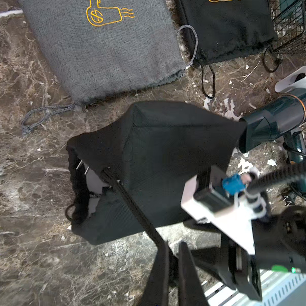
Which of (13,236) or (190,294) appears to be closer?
(190,294)

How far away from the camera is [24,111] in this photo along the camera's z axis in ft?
0.849

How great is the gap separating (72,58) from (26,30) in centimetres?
7.4

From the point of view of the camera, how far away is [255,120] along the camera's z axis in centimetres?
27.6

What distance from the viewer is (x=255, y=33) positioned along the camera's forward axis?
302 mm

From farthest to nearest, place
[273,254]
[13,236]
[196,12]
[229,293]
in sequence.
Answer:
[229,293], [196,12], [13,236], [273,254]

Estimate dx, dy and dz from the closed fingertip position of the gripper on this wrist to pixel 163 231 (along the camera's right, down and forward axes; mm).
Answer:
(8, 79, 205)

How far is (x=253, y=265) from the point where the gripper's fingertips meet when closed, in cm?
14.4

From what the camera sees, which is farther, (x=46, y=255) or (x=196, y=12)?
(x=196, y=12)

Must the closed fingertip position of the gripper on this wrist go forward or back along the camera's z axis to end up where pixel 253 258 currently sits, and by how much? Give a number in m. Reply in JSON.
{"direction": "forward", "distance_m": 0.078}

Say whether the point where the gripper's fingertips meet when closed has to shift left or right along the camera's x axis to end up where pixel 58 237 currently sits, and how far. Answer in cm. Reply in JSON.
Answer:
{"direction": "left", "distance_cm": 14.8}

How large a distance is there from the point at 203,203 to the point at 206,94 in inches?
8.59

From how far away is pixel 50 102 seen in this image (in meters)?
0.265

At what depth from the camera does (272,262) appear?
0.164 m

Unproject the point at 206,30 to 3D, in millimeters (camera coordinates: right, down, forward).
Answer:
(96, -206, 298)

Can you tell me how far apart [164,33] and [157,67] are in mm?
59

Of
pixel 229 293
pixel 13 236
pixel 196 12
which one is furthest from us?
pixel 229 293

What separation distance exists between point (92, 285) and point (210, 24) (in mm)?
459

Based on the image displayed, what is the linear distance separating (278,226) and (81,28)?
348 millimetres

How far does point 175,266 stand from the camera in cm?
8.4

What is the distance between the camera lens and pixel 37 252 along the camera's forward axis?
0.265 metres

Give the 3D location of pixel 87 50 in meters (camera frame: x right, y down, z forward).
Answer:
(-0.092, -0.137, 0.258)

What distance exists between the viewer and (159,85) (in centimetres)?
29.5

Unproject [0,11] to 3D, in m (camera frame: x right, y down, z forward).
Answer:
(-0.199, -0.175, 0.251)

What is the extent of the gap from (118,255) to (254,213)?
223mm

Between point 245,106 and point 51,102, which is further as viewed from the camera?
point 245,106

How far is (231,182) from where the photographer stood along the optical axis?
0.147 meters
